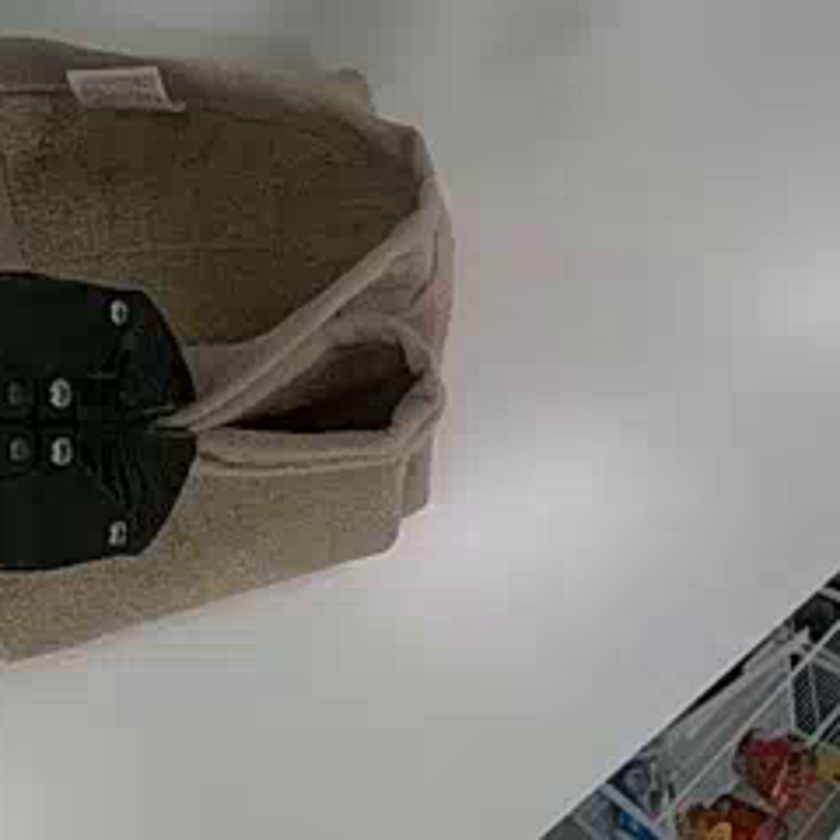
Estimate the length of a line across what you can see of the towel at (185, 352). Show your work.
Physical size: about 19.8 cm
Opposite edges: (116, 52), (240, 591)
Size in pixels = sqrt((240 - 116)^2 + (591 - 52)^2) = 553 px
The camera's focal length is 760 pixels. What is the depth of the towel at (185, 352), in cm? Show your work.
Distance = focal length * physical size / size in pixels = 760 * 19.8 / 553 = 27.2 cm
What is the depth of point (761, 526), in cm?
57.3
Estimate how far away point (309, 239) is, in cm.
29.3
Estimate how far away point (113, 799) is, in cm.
33.0
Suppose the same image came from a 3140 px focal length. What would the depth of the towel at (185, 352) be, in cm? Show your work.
Distance = focal length * physical size / size in pixels = 3140 * 19.8 / 553 = 112.4 cm
